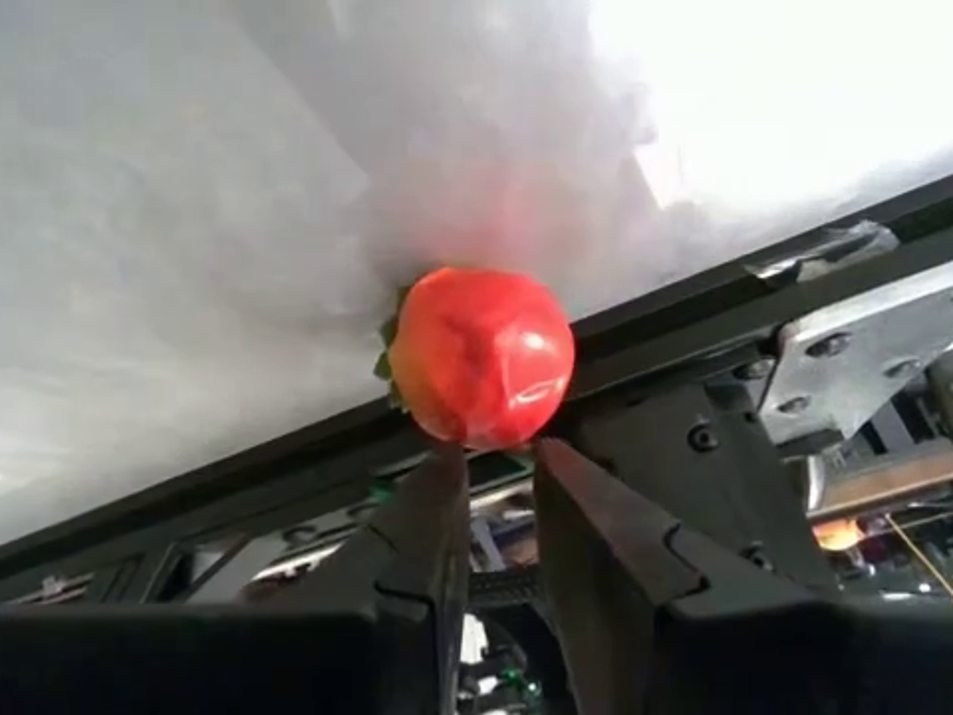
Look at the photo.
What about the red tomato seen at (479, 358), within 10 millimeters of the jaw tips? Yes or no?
no
